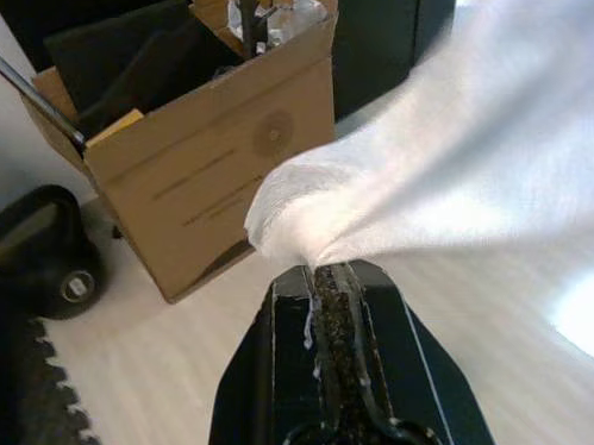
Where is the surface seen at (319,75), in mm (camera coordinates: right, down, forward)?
(39, -255, 854)

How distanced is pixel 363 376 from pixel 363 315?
1.1cm

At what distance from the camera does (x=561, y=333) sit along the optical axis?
865 mm

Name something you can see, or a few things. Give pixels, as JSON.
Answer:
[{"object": "white tissue", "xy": [485, 168]}]

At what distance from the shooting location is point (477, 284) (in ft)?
3.020

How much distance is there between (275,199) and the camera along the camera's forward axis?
112mm

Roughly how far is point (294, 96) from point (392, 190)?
0.787 metres

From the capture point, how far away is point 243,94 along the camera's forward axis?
2.576 feet

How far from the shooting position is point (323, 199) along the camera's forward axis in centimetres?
9.9

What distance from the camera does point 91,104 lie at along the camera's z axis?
832mm

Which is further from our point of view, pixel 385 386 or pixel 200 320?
pixel 200 320

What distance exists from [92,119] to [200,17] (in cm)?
27.4

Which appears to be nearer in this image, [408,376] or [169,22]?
[408,376]

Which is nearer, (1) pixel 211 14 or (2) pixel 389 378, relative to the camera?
(2) pixel 389 378

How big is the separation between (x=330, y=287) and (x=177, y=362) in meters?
0.901

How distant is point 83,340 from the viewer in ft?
3.164

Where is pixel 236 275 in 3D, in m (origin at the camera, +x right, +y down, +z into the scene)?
(-0.128, 0.113, 1.018)

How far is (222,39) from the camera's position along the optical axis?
906mm
